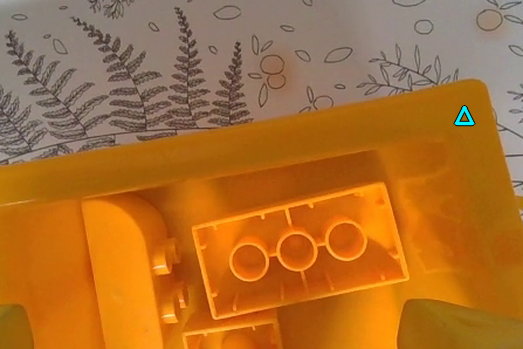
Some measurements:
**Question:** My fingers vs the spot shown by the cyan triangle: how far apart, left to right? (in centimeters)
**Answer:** 5.2 centimeters to the right

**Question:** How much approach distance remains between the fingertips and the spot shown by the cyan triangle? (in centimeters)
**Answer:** 1.8 centimeters

